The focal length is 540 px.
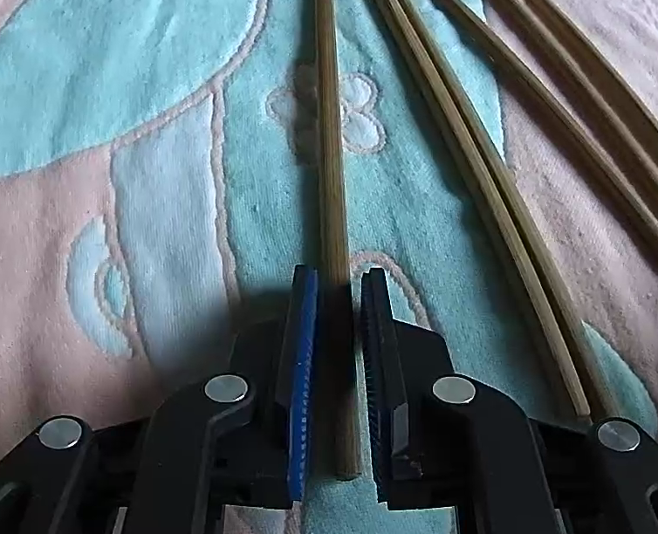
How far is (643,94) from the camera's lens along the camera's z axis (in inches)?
7.52

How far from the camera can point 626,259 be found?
0.501 feet

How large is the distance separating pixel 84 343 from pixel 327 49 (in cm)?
12.0

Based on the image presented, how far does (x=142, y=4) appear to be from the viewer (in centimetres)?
16.8

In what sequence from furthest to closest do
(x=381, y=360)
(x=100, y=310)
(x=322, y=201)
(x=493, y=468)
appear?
(x=322, y=201)
(x=100, y=310)
(x=381, y=360)
(x=493, y=468)

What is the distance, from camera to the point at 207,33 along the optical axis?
0.549ft

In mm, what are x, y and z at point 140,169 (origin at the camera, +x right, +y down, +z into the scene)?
(-53, -25, 141)

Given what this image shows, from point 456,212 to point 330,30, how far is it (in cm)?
7.9

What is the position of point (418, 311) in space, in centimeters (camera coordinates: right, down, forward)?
(2.3, 1.2, 13.7)

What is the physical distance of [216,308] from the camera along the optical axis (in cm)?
12.9

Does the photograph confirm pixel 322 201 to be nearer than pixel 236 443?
No

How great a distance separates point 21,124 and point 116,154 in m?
0.034

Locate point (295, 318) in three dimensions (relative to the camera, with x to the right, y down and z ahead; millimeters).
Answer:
(-7, 10, 107)

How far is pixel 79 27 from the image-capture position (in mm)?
159

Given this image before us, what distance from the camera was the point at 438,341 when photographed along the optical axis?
0.101 m

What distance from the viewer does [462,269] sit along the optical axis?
14.3 cm

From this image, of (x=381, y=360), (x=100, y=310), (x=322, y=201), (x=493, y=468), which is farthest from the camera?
(x=322, y=201)

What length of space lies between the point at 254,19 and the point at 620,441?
0.170 m

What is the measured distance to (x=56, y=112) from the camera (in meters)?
0.143

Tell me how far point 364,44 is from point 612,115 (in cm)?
9.7

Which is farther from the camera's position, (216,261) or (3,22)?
(3,22)

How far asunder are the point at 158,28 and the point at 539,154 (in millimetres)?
137

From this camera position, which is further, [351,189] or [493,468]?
[351,189]
